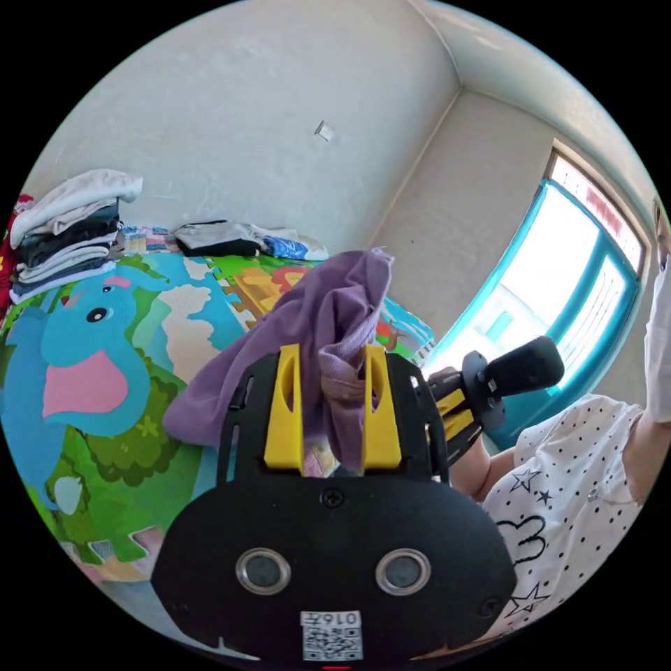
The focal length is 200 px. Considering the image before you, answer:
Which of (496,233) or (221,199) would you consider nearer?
(221,199)

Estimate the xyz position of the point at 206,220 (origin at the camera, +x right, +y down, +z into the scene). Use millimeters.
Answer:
(-609, -561, 692)

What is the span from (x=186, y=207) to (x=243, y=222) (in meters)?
0.31

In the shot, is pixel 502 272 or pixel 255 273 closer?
pixel 255 273

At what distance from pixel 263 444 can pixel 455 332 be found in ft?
6.15

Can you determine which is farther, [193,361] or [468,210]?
[468,210]

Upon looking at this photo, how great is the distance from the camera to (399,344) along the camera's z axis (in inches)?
22.40

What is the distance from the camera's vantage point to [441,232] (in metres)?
1.42

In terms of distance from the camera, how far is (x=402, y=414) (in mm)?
76

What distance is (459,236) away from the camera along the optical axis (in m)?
1.34

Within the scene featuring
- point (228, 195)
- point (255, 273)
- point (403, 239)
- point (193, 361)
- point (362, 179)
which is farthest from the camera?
point (403, 239)

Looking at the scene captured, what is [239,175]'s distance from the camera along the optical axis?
638mm

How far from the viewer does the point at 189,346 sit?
0.27m

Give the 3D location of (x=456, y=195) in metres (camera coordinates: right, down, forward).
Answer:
(1.032, -1.266, 1.240)

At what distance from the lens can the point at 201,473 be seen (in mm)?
155

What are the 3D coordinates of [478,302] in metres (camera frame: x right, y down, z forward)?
(1.203, -0.332, 1.407)

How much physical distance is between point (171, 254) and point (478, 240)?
1958mm

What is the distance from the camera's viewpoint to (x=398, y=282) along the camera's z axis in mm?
1741

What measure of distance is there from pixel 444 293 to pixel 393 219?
2.767 ft

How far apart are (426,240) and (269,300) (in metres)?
1.61

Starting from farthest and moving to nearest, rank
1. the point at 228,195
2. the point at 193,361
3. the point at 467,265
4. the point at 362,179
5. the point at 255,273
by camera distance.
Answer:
the point at 467,265 > the point at 362,179 > the point at 228,195 > the point at 255,273 > the point at 193,361

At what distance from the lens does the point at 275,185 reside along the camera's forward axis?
804 millimetres

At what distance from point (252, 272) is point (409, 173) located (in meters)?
1.84
